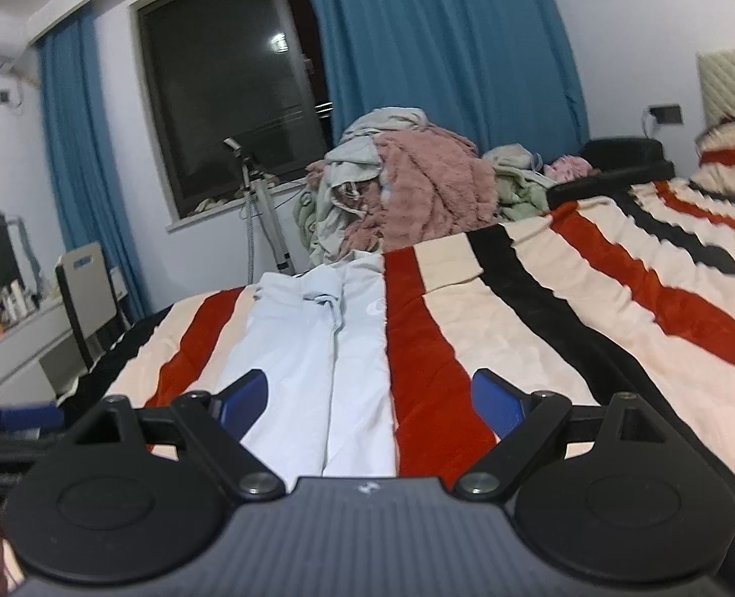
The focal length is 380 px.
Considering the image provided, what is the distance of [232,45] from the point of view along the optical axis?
5.530ft

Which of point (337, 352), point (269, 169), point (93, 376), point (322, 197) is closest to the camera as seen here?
point (337, 352)

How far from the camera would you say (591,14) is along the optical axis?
4.137 ft

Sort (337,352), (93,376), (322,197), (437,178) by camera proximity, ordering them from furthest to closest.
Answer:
(322,197), (437,178), (93,376), (337,352)

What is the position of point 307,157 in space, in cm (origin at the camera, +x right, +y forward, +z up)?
(-33.3, 194.8, 77.1)

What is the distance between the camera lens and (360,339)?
522mm

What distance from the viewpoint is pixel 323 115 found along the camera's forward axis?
1902 mm

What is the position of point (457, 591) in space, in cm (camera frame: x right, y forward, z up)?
(1.2, 3.7, -3.9)

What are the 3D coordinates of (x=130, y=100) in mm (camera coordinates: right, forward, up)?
(-1393, 1645, 1144)

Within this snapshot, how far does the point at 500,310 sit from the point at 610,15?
5.903 ft

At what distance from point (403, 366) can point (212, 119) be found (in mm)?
1989

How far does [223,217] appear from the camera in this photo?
1927mm

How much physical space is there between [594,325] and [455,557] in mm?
456

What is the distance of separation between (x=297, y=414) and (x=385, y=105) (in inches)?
68.12

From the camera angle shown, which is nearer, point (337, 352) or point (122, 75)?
point (337, 352)

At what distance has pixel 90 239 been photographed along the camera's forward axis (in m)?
1.747

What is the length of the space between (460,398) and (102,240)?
2.198 m

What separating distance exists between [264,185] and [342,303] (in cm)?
113.1

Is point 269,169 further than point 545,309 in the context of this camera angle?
Yes

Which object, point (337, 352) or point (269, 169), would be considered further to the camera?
point (269, 169)

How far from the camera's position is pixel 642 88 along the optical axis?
1.205 metres

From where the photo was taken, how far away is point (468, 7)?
1.527 m

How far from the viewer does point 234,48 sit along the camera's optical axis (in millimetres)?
1695
